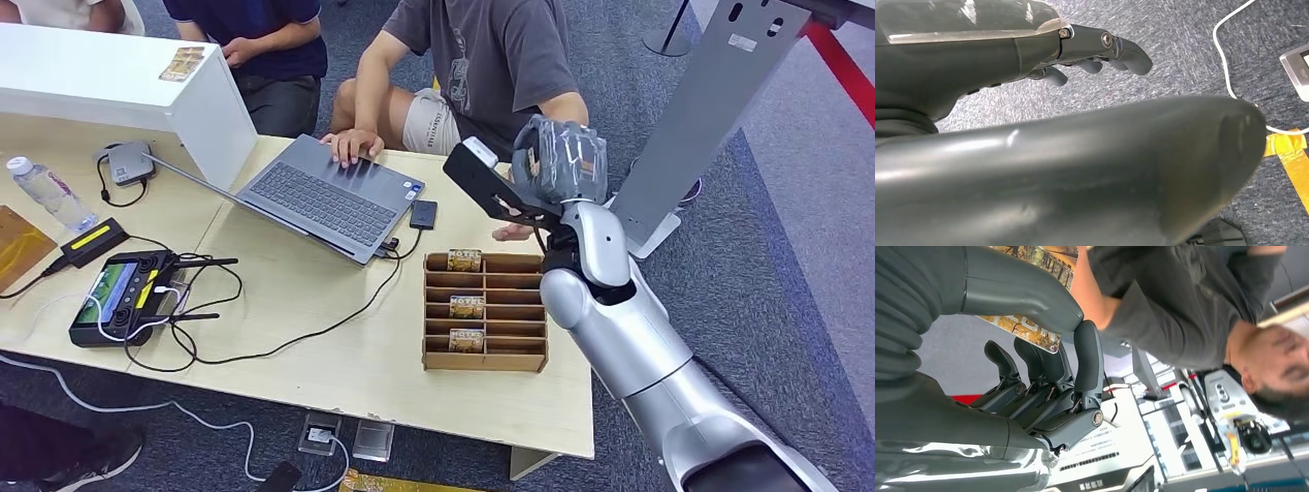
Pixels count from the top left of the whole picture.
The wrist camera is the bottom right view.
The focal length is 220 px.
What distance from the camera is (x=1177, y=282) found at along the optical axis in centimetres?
57.6

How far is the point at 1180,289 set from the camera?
574mm

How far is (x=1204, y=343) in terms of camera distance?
0.579 metres

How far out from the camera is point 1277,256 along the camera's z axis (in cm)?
65.4

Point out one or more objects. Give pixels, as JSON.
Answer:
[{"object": "patterned brown-yellow card", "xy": [1028, 330]}]

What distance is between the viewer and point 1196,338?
57.0 cm

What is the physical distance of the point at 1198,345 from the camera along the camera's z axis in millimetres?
576
